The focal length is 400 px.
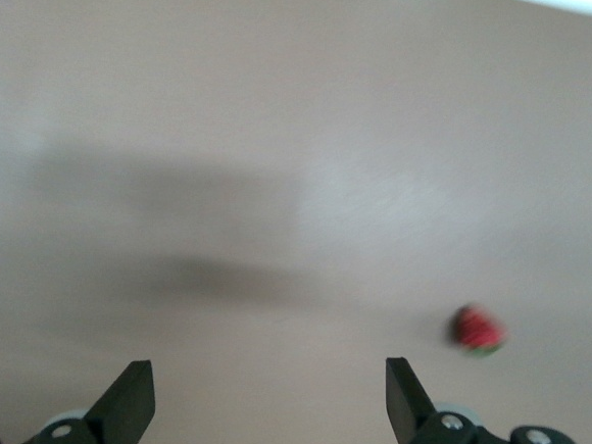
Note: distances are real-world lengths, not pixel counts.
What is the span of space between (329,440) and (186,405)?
0.394ft

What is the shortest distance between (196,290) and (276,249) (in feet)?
0.230

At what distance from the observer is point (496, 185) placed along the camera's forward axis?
315 mm

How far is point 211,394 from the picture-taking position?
31.6 cm

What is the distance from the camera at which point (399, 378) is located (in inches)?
5.15

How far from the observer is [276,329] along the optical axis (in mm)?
314

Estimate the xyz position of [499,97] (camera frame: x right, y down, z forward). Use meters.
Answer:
(0.160, -0.098, 0.309)

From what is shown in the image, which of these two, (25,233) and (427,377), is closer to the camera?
(25,233)

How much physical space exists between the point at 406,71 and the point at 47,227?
0.985 feet

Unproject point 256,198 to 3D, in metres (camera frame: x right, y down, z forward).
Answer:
(-0.030, -0.018, 0.305)

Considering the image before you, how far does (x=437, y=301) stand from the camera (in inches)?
12.55

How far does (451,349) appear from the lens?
12.68 inches

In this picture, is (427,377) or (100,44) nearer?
(100,44)

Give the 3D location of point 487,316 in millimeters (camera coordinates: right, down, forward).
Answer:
(156, 77, 320)

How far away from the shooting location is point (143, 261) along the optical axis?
0.305 metres

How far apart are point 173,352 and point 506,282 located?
10.84 inches

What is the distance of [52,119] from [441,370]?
0.362 m

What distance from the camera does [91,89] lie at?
0.962 feet

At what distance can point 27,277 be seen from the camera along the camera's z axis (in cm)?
30.1

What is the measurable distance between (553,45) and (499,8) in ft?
0.171
